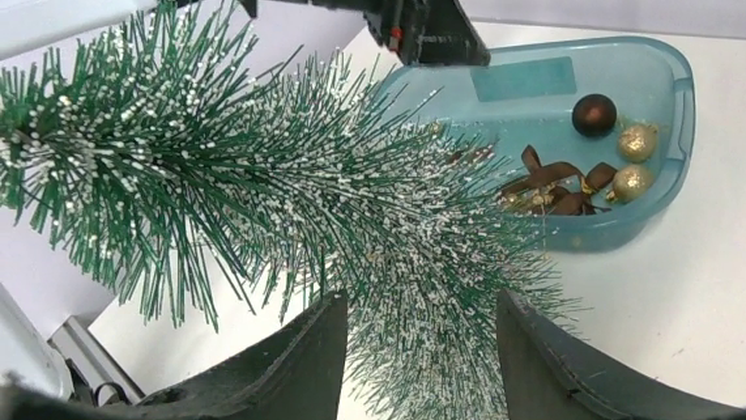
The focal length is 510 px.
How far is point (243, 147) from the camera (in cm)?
13.6
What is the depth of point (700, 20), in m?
0.618
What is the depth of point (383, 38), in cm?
44.2
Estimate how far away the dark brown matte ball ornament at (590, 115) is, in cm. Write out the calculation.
Actual size: about 4.6 cm
Edge pixels: (572, 115), (616, 115)
Apparent size = 616 - 572 = 44 px
Depth = focal length * actual size / apparent size = 510 * 4.6 / 44 = 53.3 cm
